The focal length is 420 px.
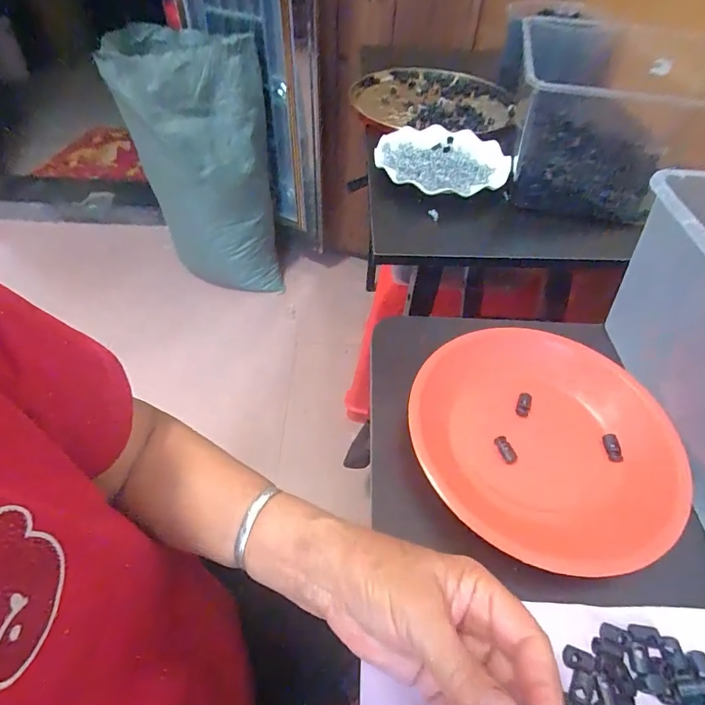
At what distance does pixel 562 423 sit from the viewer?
339 millimetres

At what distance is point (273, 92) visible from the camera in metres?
1.229

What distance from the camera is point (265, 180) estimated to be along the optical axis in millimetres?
1421

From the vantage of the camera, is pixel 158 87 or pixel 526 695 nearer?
pixel 526 695

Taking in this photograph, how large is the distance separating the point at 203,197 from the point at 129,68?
365 millimetres

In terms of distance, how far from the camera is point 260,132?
1.318 m

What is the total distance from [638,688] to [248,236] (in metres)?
1.466

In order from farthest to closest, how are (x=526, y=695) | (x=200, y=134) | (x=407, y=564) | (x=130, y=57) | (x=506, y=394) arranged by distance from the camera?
(x=200, y=134) → (x=130, y=57) → (x=506, y=394) → (x=407, y=564) → (x=526, y=695)

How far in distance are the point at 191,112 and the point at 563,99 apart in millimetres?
999

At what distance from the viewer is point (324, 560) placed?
23.5 cm

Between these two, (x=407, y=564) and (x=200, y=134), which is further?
(x=200, y=134)

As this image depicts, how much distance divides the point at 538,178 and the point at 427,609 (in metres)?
0.529

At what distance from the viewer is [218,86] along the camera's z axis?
1120 millimetres

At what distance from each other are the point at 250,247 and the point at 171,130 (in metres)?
0.418

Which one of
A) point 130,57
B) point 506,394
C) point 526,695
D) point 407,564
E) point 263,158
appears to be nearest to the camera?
point 526,695

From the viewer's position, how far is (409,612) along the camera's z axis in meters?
0.201

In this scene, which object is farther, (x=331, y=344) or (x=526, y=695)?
(x=331, y=344)

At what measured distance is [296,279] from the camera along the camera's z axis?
160.1 centimetres

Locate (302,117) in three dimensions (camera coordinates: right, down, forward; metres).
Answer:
(-0.181, -0.858, 1.522)

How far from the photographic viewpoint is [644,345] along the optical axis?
609 millimetres

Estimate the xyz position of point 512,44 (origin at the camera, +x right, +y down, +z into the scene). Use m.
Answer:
(0.289, -0.558, 0.755)

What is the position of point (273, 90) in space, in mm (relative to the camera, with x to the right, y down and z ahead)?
(-232, -770, 1225)

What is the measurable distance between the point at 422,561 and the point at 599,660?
121 millimetres
